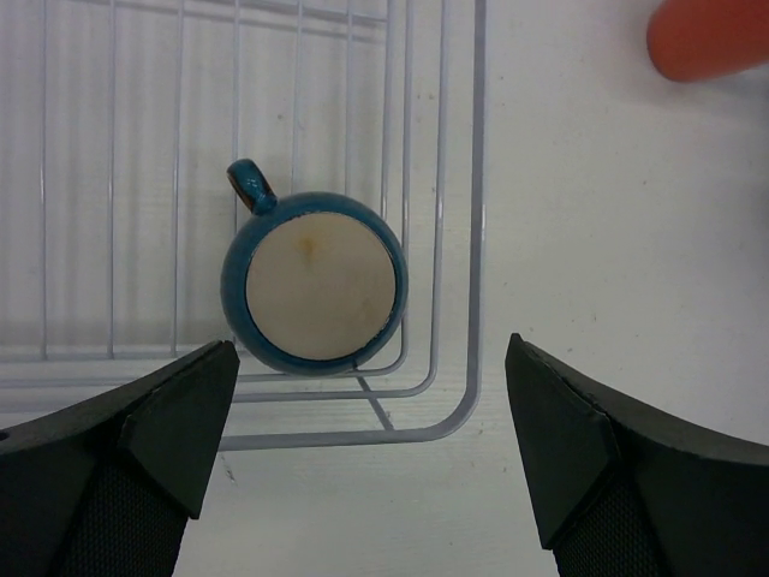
jaw tips to the light blue cup near (x=314, y=323) forward along the tool axis = 38mm
jaw tip to the orange cup near (x=698, y=39) distance = 311mm
the light blue cup near (x=314, y=323) lateral offset from jaws = 23mm left
